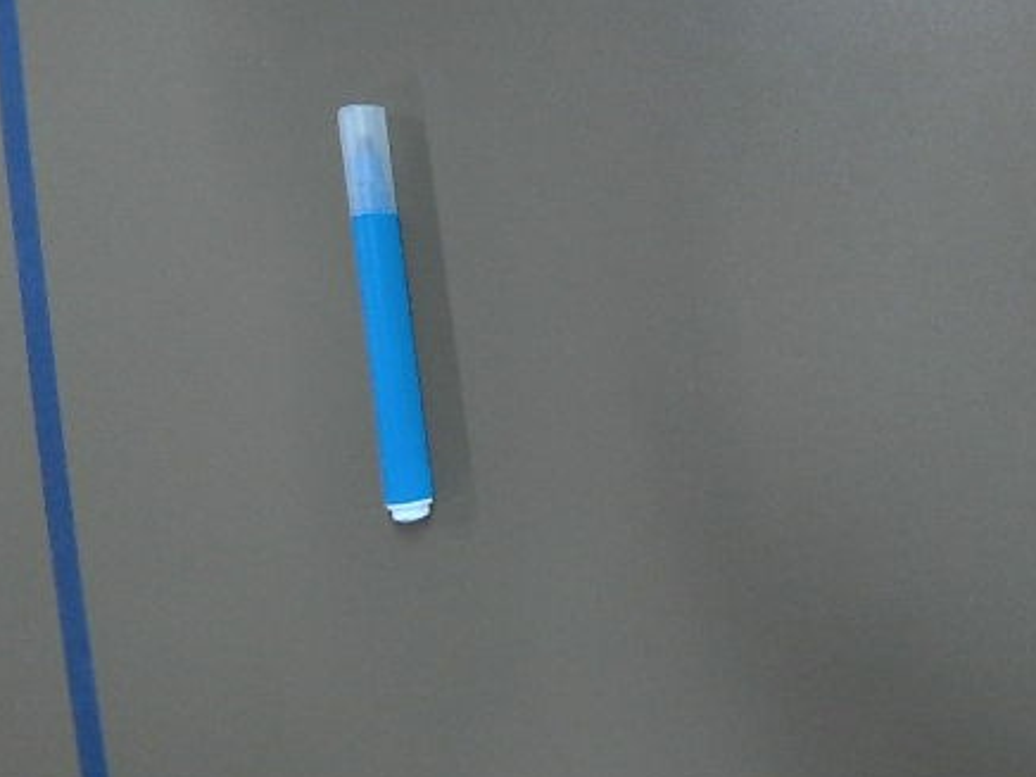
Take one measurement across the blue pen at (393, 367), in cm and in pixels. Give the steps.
Real size ≈ 13.4 cm
Edges: (361, 106), (412, 521)
Size in the image = √((412 − 361)² + (521 − 106)²) = 418 px
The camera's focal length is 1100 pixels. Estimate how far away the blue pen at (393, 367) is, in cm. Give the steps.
Depth = focal length × real size / size in the image = 1100 × 13.4 / 418 = 35.3 cm
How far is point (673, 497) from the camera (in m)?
0.343
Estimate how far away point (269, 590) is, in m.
0.364
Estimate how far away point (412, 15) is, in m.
0.361
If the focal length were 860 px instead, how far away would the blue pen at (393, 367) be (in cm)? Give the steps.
Depth = focal length × real size / size in the image = 860 × 13.4 / 418 = 27.6 cm
